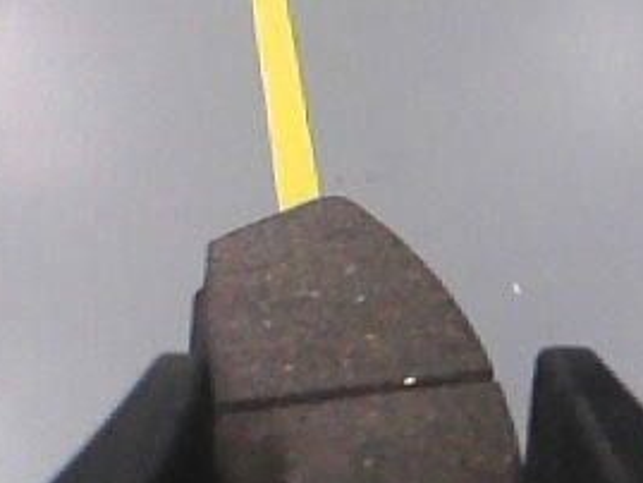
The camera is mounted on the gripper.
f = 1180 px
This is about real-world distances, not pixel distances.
The distance separating pixel 338,135 and pixel 433,104 is roughly 0.5 feet.
The distance from the camera to pixel 338,135 is 5.3 feet.
The distance from the camera to pixel 433,104 is 5.5 feet.
